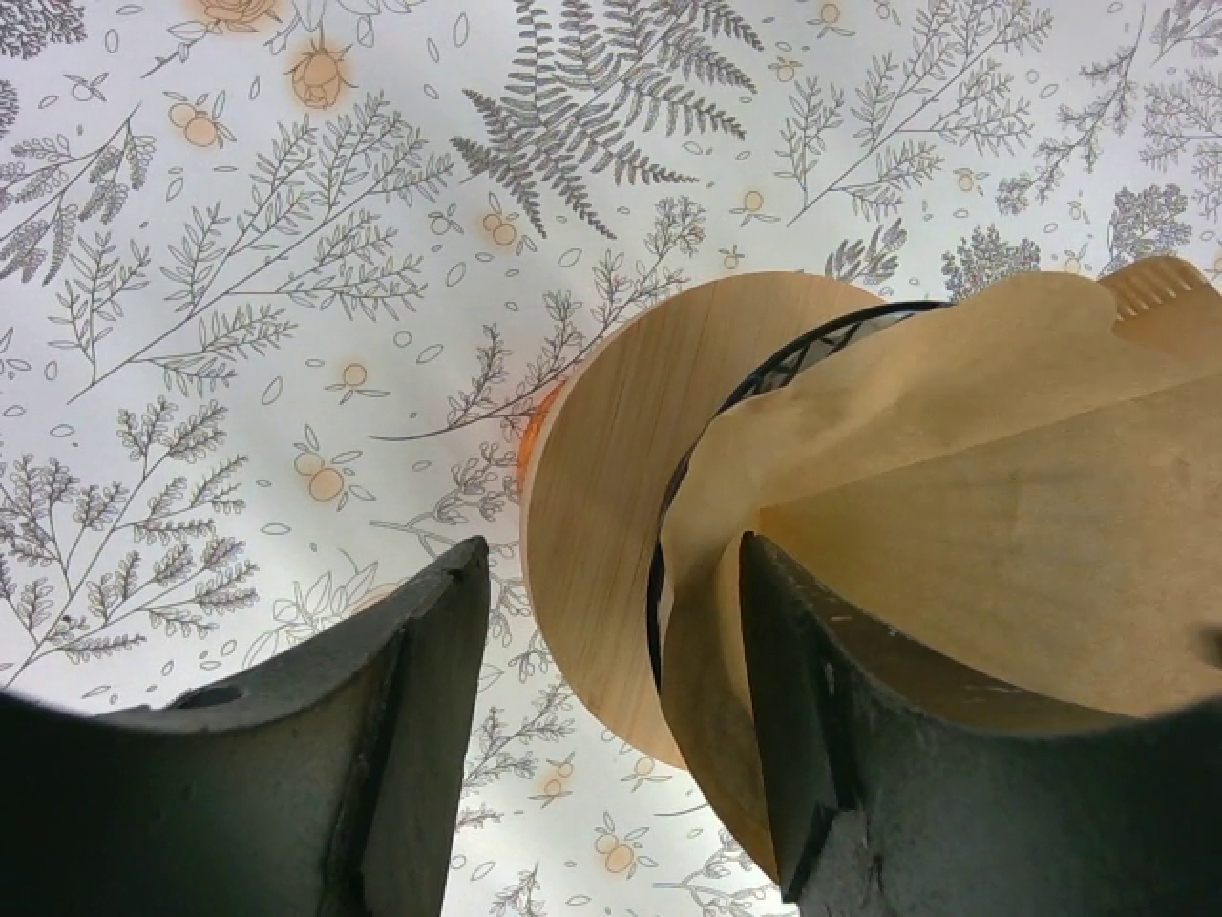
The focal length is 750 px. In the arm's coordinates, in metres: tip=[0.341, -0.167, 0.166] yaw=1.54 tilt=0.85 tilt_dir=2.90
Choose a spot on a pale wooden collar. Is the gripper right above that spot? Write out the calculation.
Pale wooden collar: pixel (602, 497)
Going straight down, the gripper lands at: (597, 548)
Error right in the picture ≈ 0.001 m
Error up in the picture ≈ 0.011 m
Picture right, in the arm's axes = (cos(yaw), sin(yaw)) = (cos(1.54), sin(1.54)) = (0.031, 1.000)
Picture up, in the arm's axes = (-sin(yaw), cos(yaw)) = (-1.000, 0.031)
Move = error right × picture right + error up × picture up = 0.001 × (0.031, 1.000) + 0.011 × (-1.000, 0.031) = (-0.011, 0.001) m
Target = tip + move = (0.341, -0.167) + (-0.011, 0.001) = (0.330, -0.166) m
Distance to move = √((-0.011)² + 0.001²) = 0.011 m
Lined up (within 0.02 m)? 0.011 < 0.02, so yes
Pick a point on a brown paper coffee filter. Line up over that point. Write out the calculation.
Brown paper coffee filter: pixel (955, 478)
Going straight down, the gripper lands at: (597, 548)
Error right in the picture ≈ 0.065 m
Error up in the picture ≈ 0.016 m
Picture right, in the arm's axes = (cos(yaw), sin(yaw)) = (cos(1.54), sin(1.54)) = (0.031, 1.000)
Picture up, in the arm's axes = (-sin(yaw), cos(yaw)) = (-1.000, 0.031)
Move = error right × picture right + error up × picture up = 0.065 × (0.031, 1.000) + 0.016 × (-1.000, 0.031) = (-0.014, 0.065) m
Target = tip + move = (0.341, -0.167) + (-0.014, 0.065) = (0.327, -0.102) m
Distance to move = √((-0.014)² + 0.065²) = 0.066 m
Already lined up (within 0.02 m)? 0.066 ≥ 0.02, so no
